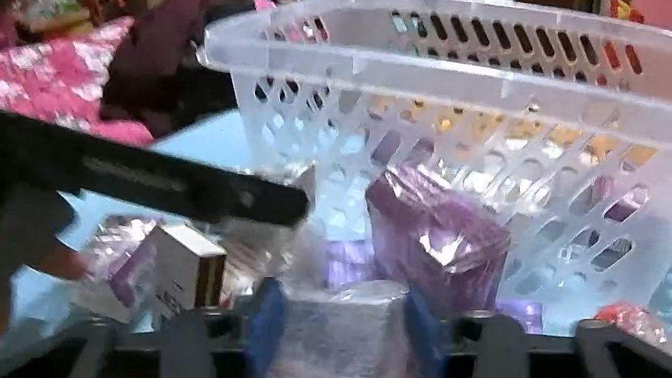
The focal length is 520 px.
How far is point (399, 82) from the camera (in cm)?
21.2
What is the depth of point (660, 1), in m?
2.136
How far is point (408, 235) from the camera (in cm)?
19.6
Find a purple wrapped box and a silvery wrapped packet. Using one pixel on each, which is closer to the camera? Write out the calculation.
Purple wrapped box: pixel (435, 237), depth ≈ 18.9 cm
Silvery wrapped packet: pixel (345, 338), depth ≈ 12.3 cm
Depths: 12.3 < 18.9
Closer: silvery wrapped packet
